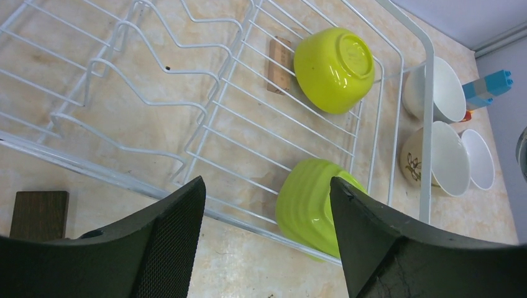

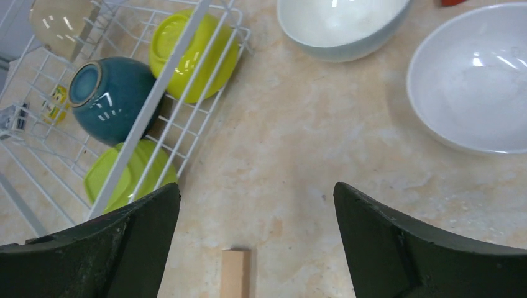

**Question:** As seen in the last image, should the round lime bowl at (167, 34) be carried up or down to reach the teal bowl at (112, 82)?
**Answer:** Down.

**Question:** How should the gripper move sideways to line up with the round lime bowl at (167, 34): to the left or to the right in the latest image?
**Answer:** Left.

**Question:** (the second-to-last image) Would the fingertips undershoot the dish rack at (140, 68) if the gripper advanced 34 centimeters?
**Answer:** No.

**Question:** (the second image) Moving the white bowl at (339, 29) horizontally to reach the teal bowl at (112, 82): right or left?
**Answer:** Left.

